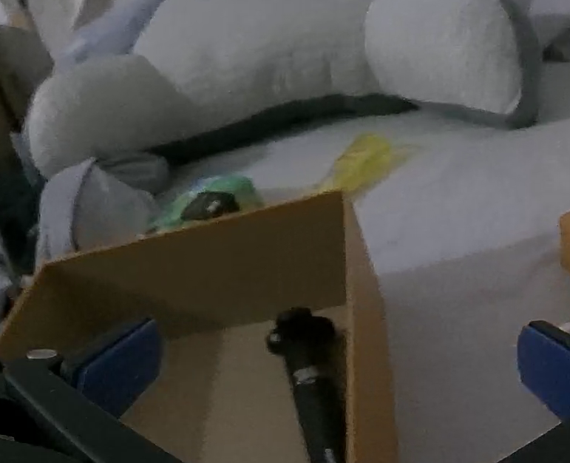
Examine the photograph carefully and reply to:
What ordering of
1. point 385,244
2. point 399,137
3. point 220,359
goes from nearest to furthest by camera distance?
point 220,359 → point 385,244 → point 399,137

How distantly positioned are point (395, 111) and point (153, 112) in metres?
0.359

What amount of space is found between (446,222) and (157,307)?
286 millimetres

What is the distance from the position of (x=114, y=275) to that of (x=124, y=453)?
0.428m

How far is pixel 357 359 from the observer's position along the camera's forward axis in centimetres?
28.5

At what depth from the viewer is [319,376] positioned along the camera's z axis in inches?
14.97

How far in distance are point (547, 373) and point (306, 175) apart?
61.8 centimetres

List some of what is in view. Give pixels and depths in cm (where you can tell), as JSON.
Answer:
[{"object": "open orange cardboard box", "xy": [198, 265], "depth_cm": 46.0}, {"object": "green packet", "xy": [198, 205]}, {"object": "yellow packet", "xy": [367, 154], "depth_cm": 65.1}, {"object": "big grey cushion", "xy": [272, 43], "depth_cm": 75.9}]

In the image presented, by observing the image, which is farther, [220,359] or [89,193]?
[89,193]

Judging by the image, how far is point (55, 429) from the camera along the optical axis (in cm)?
7.2

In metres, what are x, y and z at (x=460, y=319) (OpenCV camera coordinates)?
(0.135, 0.070, 0.417)

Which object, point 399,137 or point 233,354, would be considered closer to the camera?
point 233,354

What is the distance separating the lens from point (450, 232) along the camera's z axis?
514 millimetres

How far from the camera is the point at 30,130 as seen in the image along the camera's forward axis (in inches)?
28.60

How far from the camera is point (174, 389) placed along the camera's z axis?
458 mm

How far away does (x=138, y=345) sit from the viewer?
0.117 meters

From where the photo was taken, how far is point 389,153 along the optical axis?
0.679 metres

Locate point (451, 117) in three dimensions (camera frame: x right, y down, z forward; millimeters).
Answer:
(223, -152, 715)
